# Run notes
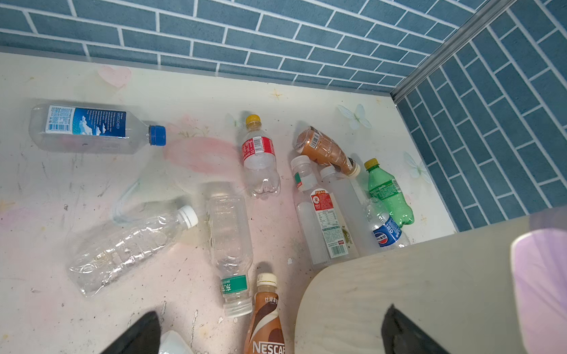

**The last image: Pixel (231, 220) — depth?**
About 389mm

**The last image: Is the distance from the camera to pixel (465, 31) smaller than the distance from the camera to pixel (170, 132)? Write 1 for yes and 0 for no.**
0

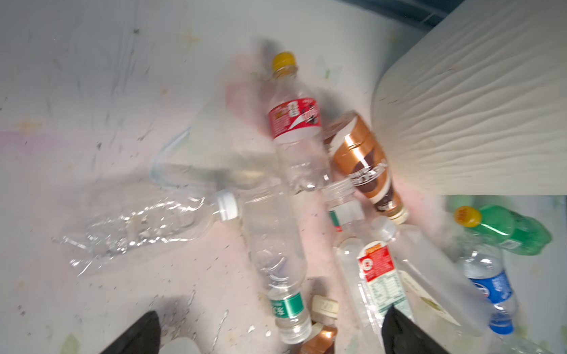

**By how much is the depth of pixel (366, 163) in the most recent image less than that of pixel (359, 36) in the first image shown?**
308mm

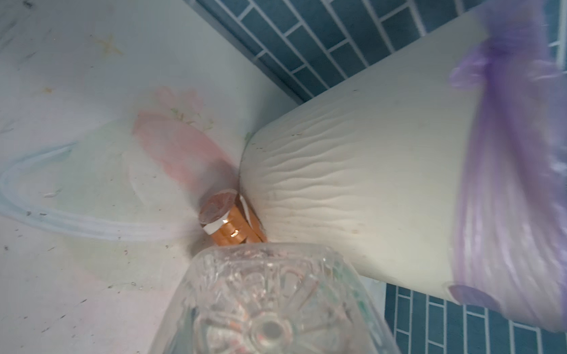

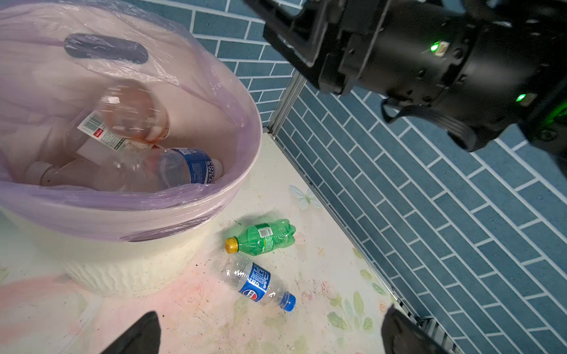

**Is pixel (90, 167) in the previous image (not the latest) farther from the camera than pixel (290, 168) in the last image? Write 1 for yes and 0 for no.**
0

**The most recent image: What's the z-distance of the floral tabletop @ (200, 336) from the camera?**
About 371mm

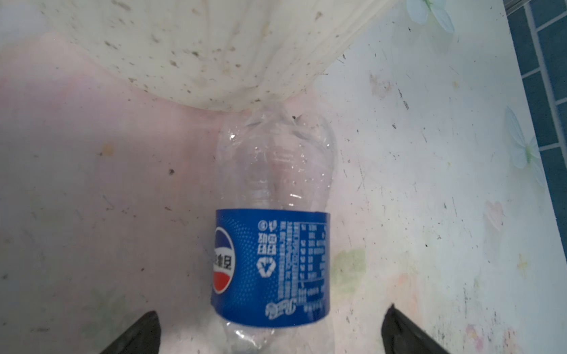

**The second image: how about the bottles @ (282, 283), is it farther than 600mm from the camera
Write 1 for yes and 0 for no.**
0

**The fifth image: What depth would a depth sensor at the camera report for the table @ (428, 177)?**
About 232mm

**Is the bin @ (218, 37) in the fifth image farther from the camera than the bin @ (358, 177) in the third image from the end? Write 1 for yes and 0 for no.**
0

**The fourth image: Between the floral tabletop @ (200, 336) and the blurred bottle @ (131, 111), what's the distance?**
About 355mm

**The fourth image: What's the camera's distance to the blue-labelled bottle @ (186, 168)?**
About 279mm

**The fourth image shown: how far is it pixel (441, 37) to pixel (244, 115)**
About 216mm

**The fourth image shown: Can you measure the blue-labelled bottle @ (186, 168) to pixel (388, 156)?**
About 521mm

